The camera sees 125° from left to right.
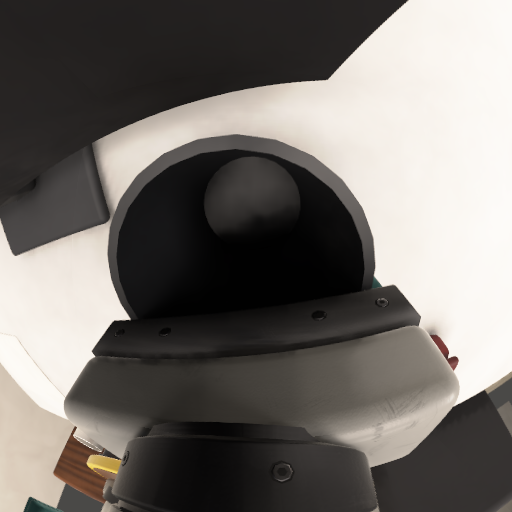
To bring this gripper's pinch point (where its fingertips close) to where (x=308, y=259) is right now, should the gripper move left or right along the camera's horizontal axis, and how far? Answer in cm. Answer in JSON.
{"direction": "right", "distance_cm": 3.0}

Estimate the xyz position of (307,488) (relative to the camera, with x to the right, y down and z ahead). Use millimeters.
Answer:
(8, 35, 22)

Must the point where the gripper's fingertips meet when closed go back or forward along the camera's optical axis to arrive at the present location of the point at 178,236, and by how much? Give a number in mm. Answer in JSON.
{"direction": "back", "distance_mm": 52}

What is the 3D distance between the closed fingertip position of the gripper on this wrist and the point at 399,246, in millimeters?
143

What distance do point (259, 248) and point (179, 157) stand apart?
0.150 meters

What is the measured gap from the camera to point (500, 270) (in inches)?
8.29

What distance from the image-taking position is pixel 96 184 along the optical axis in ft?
0.575

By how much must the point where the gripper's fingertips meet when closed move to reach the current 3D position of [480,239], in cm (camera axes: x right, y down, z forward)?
(27.6, -1.4, 0.9)

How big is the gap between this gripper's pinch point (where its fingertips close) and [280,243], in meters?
0.023

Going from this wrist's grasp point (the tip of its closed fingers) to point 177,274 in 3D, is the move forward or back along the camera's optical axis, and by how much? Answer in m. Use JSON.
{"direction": "back", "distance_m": 0.063}

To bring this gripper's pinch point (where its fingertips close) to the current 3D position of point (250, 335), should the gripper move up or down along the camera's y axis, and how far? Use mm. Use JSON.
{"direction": "down", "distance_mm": 29}

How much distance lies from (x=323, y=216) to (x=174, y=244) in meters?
0.083

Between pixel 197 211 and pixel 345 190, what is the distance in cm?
13.2

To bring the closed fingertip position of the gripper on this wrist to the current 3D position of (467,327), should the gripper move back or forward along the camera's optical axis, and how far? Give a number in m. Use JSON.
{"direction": "forward", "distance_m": 0.068}

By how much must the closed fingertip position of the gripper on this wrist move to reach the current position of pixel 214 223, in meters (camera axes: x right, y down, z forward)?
(-0.037, -0.021, 0.010)

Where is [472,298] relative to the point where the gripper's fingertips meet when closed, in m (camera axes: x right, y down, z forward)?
(0.309, 0.067, 0.045)

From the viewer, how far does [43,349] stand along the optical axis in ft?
1.037

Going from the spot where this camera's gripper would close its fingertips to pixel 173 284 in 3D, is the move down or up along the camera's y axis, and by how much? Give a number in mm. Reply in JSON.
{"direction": "down", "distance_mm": 21}

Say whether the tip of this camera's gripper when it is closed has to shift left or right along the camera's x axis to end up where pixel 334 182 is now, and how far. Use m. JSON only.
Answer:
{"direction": "right", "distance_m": 0.020}

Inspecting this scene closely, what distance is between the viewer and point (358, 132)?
16.3 centimetres
